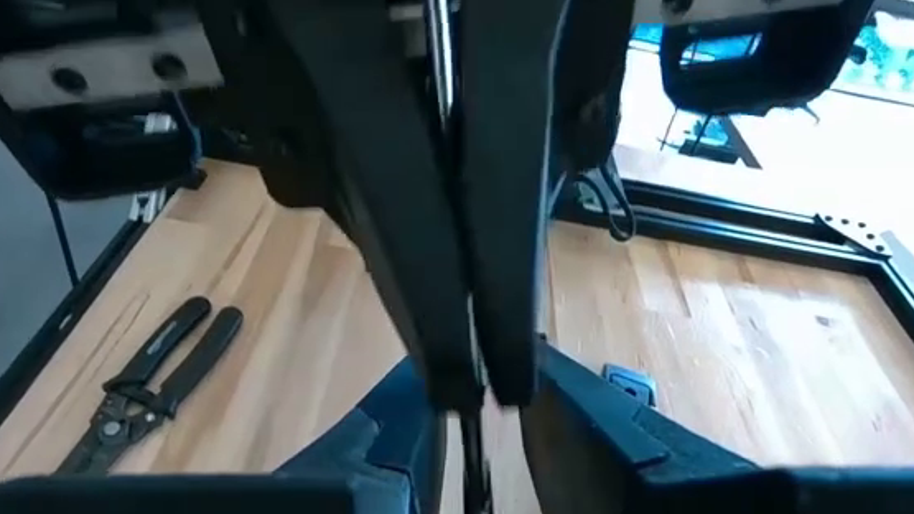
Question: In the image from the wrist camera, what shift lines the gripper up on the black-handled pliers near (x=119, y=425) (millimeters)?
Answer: left 207 / down 151

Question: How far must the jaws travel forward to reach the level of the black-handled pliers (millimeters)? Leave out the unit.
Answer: 176

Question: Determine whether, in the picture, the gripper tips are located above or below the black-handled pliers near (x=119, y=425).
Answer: above

